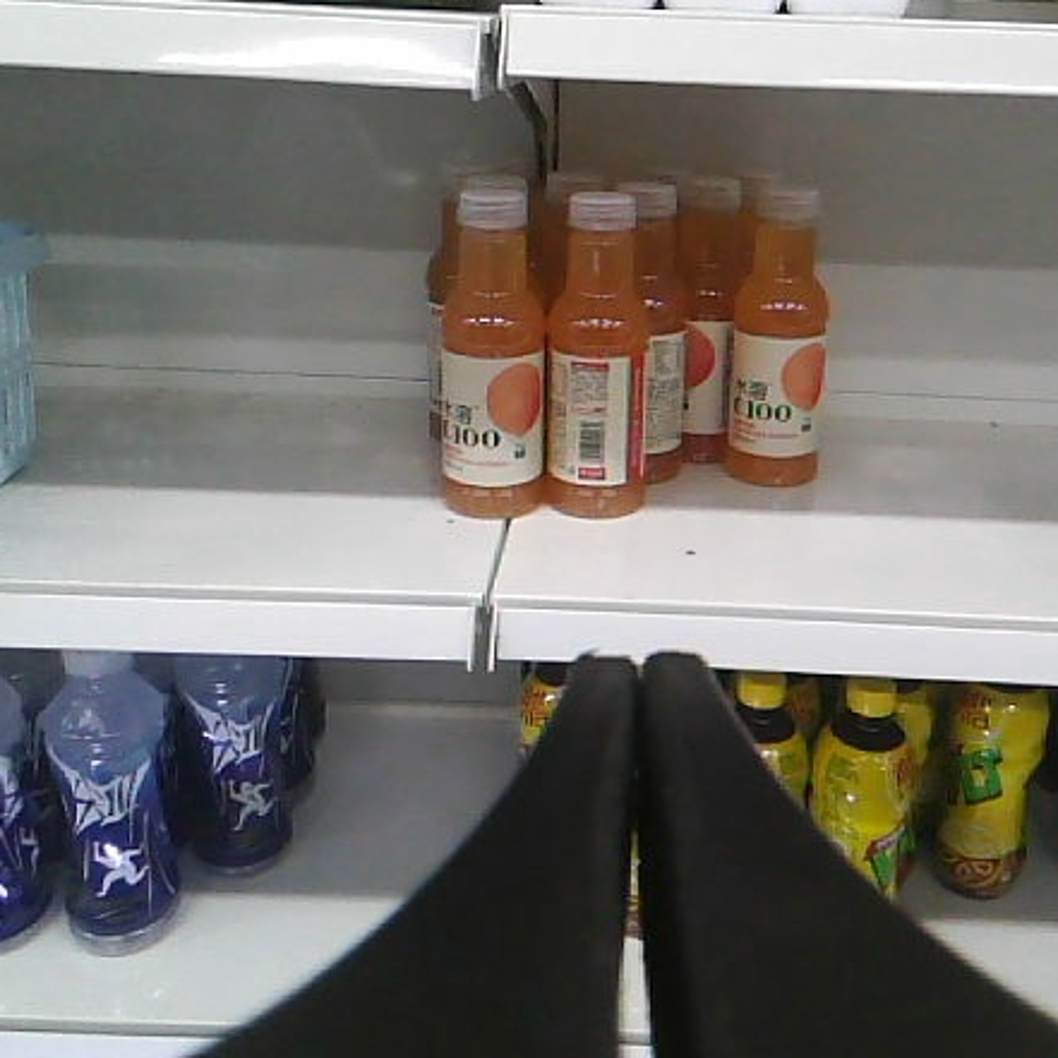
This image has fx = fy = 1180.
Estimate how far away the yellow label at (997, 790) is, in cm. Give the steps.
Real size ≈ 5.3 cm
Opposite edges: (949, 785), (1025, 794)
Size in pixels = sqrt((1025 - 949)^2 + (794 - 785)^2) = 77 px
Distance = focal length * real size / size in pixels = 1180 * 5.3 / 77 = 81.2 cm
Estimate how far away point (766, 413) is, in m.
0.79
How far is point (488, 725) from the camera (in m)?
1.04
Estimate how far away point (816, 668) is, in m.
0.64
